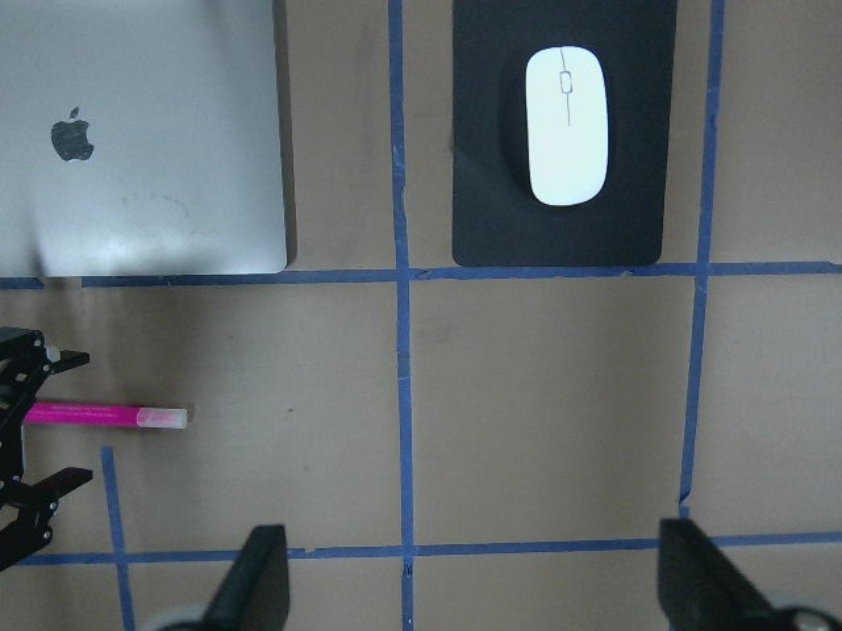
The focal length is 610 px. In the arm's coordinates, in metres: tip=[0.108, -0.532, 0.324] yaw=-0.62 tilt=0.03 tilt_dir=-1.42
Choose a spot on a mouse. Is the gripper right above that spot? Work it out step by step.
Mouse: at (566, 79)
Going straight down, the gripper lands at: (431, 333)
Gap right in the image ≈ 0.101 m
Gap up in the image ≈ 0.186 m
Image right, in the arm's axes = (cos(yaw), sin(yaw)) = (cos(-0.62), sin(-0.62)) = (0.814, -0.581)
Image up, in the arm's axes = (-sin(yaw), cos(yaw)) = (0.581, 0.814)
Move = gap right * image right + gap up * image up = 0.101 * (0.814, -0.581) + 0.186 * (0.581, 0.814) = (0.190, 0.093) m
Target = tip + move = (0.108, -0.532) + (0.190, 0.093) = (0.298, -0.439) m
Length of the move = sqrt(0.190^2 + 0.093^2) = 0.212 m
Lined up (within 0.02 m)? 0.212 >= 0.02, so no
